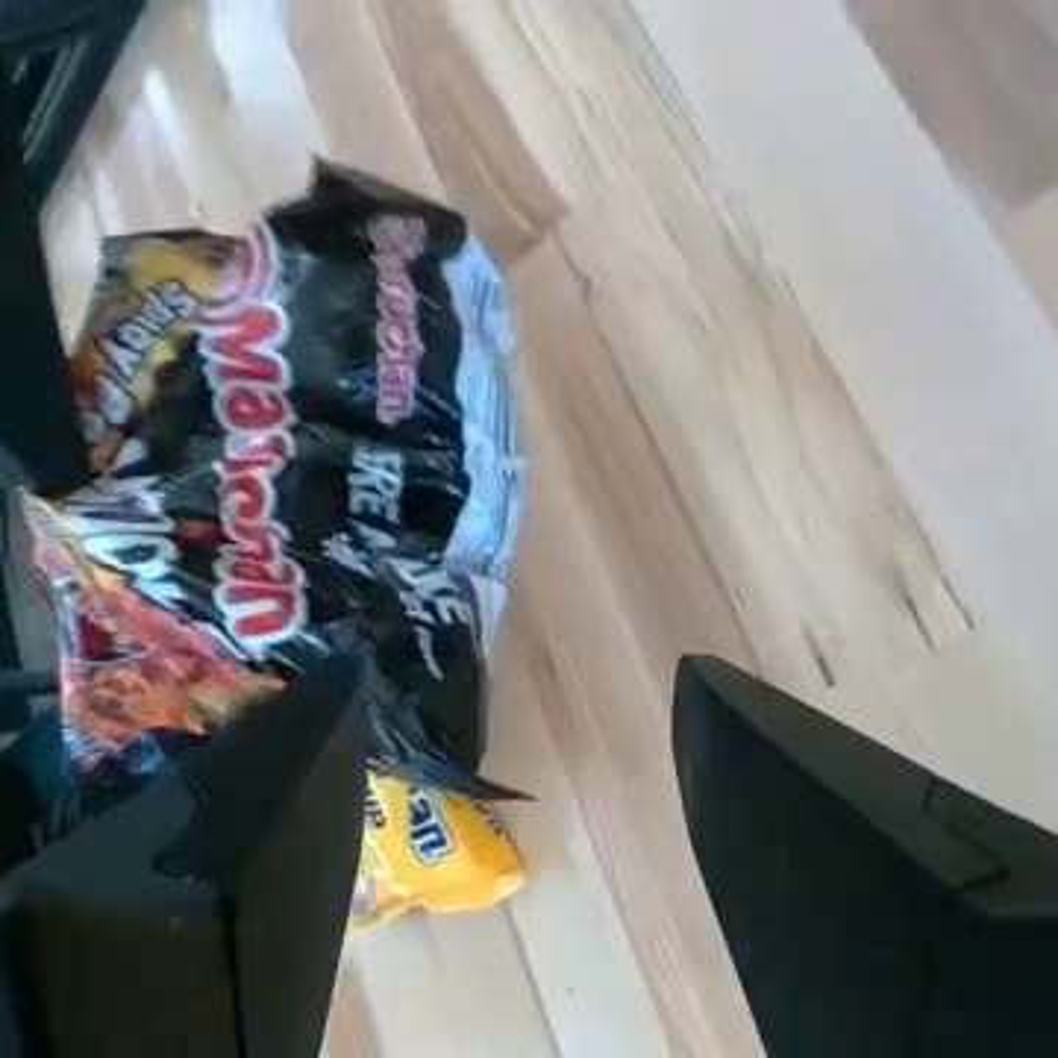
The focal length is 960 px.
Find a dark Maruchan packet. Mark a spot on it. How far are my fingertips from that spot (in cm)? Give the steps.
Where the fingertips would meet: at (536, 695), depth ≈ 10.9 cm
Dark Maruchan packet: at (283, 533), depth ≈ 15.8 cm
Ahead = object depth − fingertip depth = 15.8 − 10.9 = 4.9 cm
Right of the fingertips ≈ -3.7 cm
Down from the fingertips ≈ -1.8 cm
Distance = √(ahead² + right² + down²) = √(4.9² + (-3.7)² + (-1.8)²) = 6.4 cm
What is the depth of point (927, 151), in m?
0.220
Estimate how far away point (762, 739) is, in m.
0.083
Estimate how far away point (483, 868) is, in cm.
30.4
